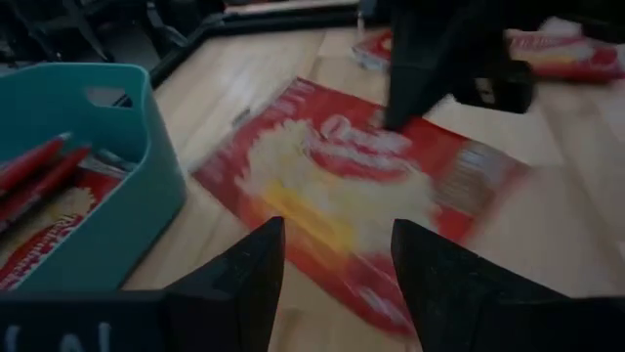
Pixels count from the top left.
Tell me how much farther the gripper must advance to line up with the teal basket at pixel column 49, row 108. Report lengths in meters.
0.214 m
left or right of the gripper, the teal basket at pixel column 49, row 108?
left
